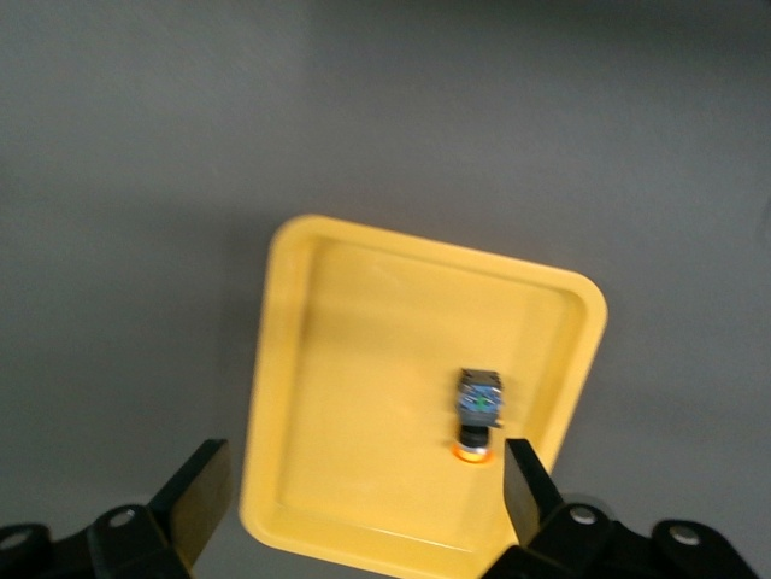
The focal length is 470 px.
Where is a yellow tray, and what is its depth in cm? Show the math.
Position in the image: (376, 314)
Opposite edges: (257, 373), (561, 441)
Apparent span = sqrt((561 - 257)^2 + (441 - 373)^2) = 312 px
Physical span ≈ 26.5 cm
Depth = focal length * physical span / apparent span = 470 * 26.5 / 312 = 39.9 cm
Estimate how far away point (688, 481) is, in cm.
42.2
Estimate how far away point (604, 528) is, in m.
0.10
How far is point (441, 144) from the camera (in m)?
0.36
